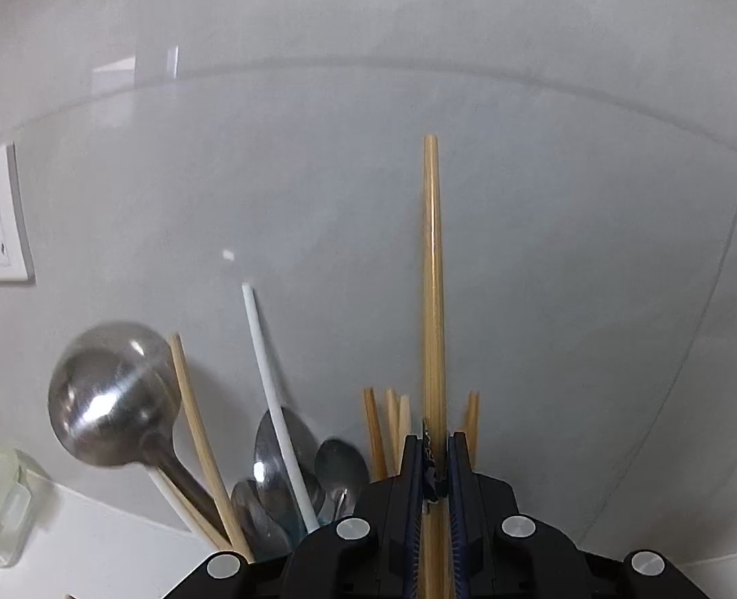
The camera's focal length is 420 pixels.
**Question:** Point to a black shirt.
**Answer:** This image doesn't seem to have a black shirt in it.

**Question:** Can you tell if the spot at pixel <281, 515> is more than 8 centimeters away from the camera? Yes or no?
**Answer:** yes

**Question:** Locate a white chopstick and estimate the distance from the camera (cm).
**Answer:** <274, 395>, 18.4 centimeters

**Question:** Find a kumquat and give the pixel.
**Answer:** The camera can't see the kumquat from here.

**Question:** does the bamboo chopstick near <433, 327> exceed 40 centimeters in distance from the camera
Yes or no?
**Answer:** no

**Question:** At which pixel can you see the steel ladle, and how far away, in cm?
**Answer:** <112, 395>, 13.9 centimeters

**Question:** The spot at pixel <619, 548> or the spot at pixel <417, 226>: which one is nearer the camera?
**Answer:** The spot at pixel <417, 226> is closest.

